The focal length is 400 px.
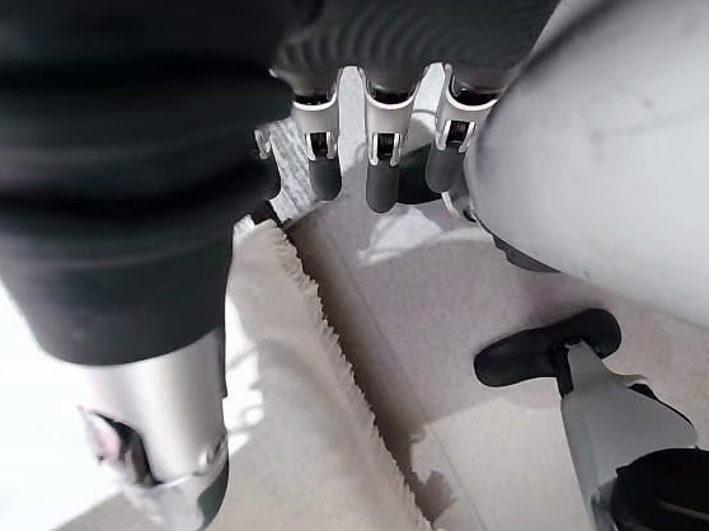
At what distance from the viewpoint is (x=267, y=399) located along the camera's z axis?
394 millimetres

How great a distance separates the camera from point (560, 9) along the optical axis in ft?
0.402

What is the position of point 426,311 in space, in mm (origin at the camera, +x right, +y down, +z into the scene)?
(113, 74, 637)

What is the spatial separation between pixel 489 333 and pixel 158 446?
624 millimetres

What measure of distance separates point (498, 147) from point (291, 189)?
346 millimetres

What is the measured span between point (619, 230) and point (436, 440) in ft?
2.166

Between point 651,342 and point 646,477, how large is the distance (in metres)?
0.396

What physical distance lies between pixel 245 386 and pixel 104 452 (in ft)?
1.108

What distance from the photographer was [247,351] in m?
0.386

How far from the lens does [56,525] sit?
273mm

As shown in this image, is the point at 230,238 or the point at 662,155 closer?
the point at 230,238

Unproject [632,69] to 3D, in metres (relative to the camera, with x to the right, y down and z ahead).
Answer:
(0.066, -0.046, 0.105)

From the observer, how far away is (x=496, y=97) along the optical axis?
13.3 centimetres

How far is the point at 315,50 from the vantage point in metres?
0.075

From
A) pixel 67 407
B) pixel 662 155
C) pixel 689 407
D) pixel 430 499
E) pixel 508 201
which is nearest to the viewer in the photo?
pixel 662 155

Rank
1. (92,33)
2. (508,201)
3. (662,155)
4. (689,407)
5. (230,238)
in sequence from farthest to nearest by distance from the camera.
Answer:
1. (689,407)
2. (508,201)
3. (662,155)
4. (230,238)
5. (92,33)

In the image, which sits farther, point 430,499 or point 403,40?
point 430,499

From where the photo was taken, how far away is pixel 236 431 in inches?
14.62

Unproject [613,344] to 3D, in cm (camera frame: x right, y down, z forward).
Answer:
(35.4, 11.1, 57.2)

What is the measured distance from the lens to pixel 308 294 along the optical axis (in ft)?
1.594

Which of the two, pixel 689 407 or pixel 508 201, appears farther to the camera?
pixel 689 407

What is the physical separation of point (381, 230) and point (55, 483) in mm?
480

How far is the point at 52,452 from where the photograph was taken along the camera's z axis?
278 millimetres
